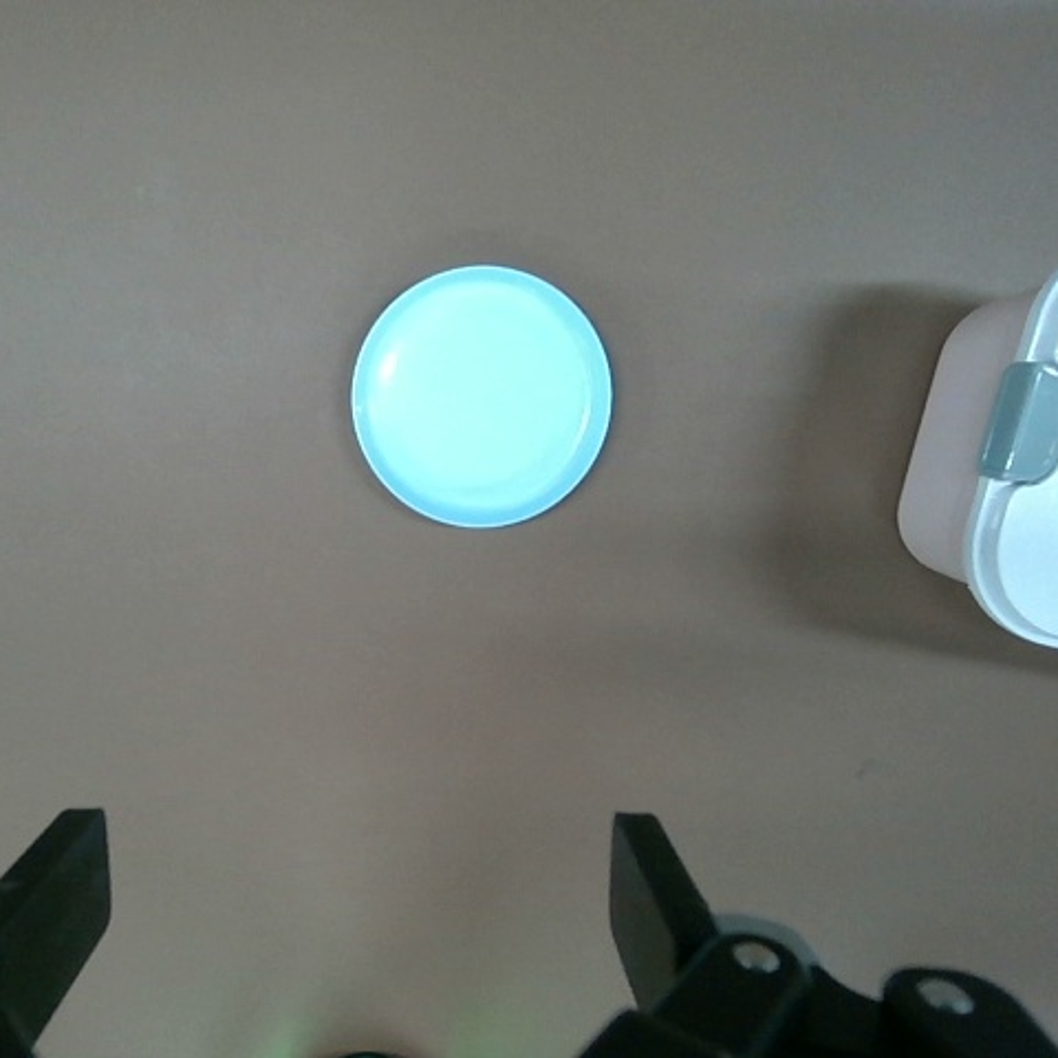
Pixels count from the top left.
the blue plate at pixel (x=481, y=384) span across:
18.4 cm
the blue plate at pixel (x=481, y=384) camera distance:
62.4 cm
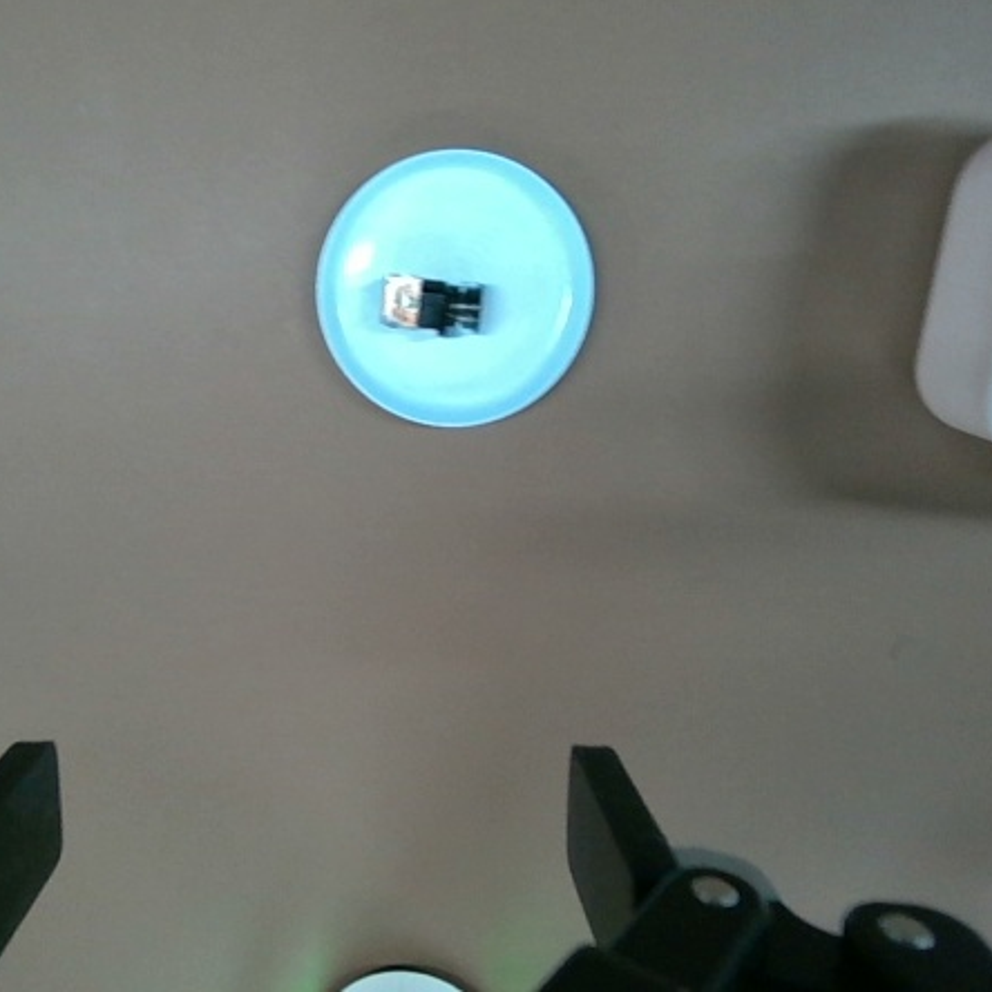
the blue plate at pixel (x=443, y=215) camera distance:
59.2 cm
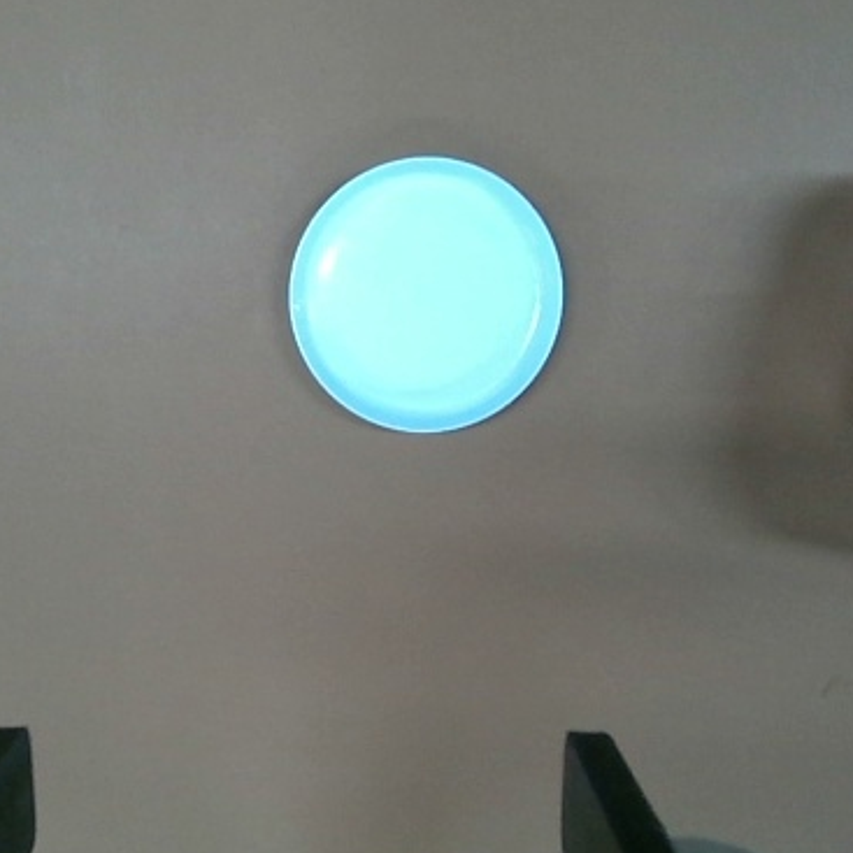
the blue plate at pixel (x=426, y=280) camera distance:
62.4 cm
